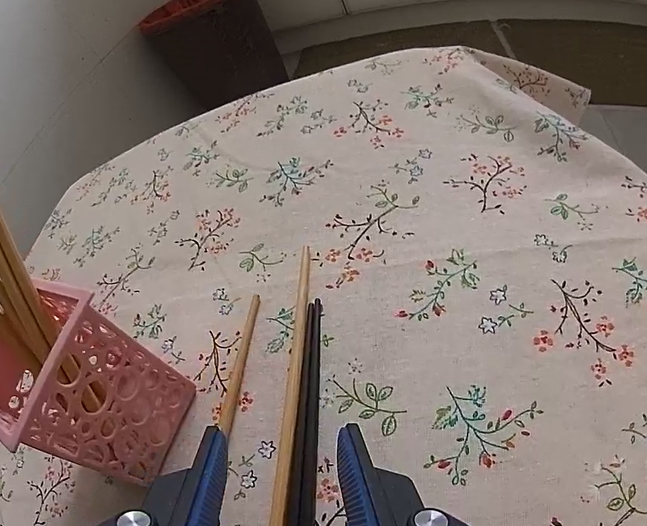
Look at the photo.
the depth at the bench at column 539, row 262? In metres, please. 0.220 m
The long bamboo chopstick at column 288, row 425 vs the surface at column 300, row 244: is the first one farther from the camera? no
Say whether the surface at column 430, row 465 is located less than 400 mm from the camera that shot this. yes
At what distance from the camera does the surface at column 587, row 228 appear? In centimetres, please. 22.3 cm
